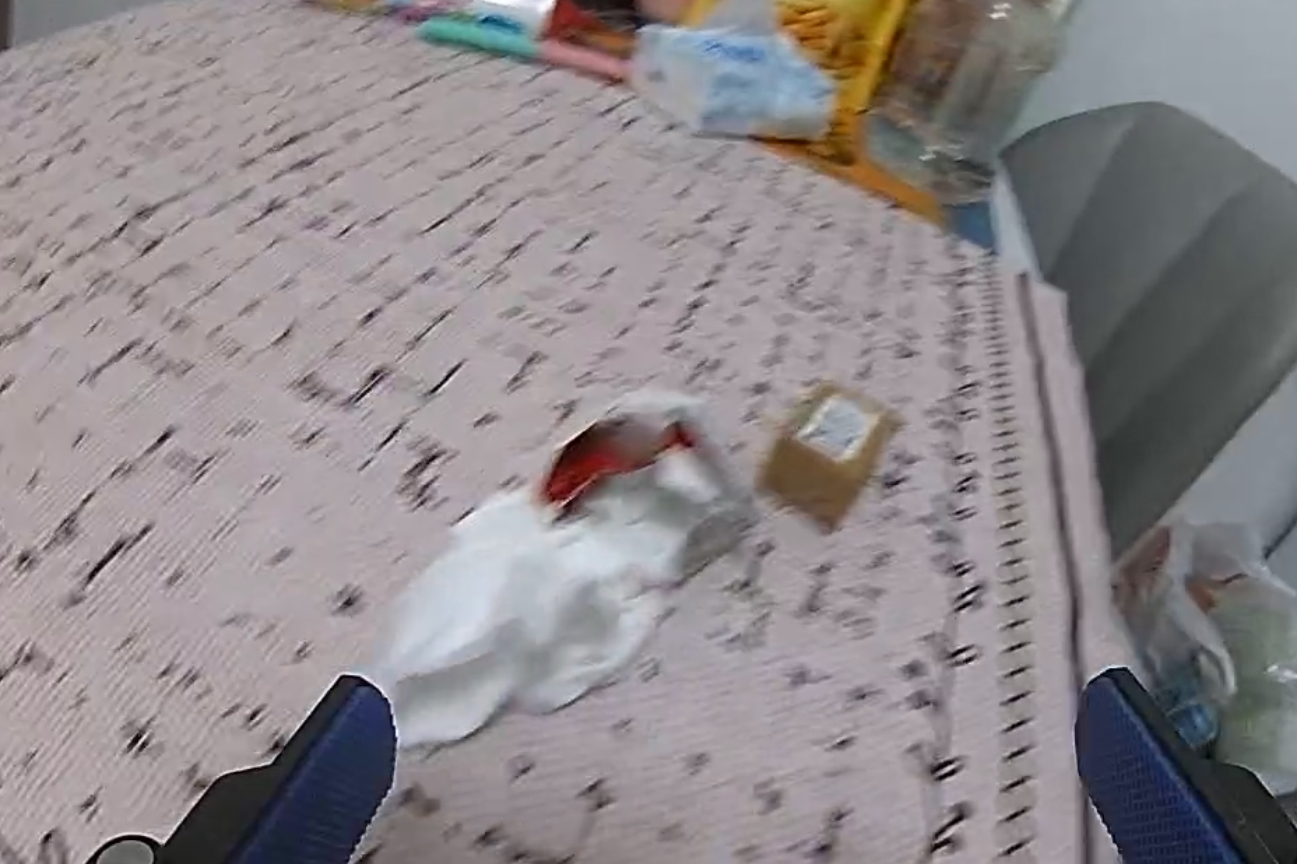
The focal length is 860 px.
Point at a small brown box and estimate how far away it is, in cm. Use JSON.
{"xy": [825, 456], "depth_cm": 28.4}
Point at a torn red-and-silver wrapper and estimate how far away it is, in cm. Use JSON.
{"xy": [640, 474], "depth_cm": 24.3}
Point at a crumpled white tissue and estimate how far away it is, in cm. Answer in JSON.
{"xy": [523, 614], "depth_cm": 18.9}
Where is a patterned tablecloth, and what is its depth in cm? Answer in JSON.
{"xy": [34, 386], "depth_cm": 20.8}
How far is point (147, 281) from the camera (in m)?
0.26
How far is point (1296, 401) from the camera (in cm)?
106.5
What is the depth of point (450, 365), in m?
0.29
